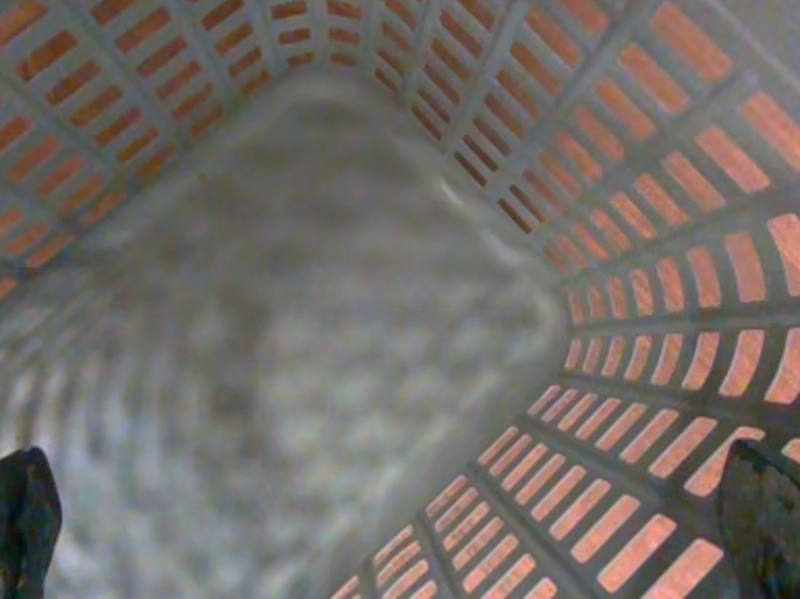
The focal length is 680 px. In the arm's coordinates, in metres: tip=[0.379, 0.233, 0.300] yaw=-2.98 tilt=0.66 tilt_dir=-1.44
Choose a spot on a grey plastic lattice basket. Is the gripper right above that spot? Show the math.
Grey plastic lattice basket: at (206, 137)
Spot straight below the gripper: (376, 408)
Error right in the picture ≈ -0.100 m
Error up in the picture ≈ 0.150 m
Picture right, in the arm's axes = (cos(yaw), sin(yaw)) = (cos(-2.98), sin(-2.98)) = (-0.987, -0.161)
Picture up, in the arm's axes = (-sin(yaw), cos(yaw)) = (0.161, -0.987)
Move = error right * picture right + error up * picture up = -0.100 * (-0.987, -0.161) + 0.150 * (0.161, -0.987) = (0.123, -0.132) m
New position = tip + move = (0.379, 0.233) + (0.123, -0.132) = (0.502, 0.101) m
Length of the move = sqrt(0.123^2 + (-0.132)^2) = 0.180 m
Lined up (within 0.02 m)? 0.180 >= 0.02, so no
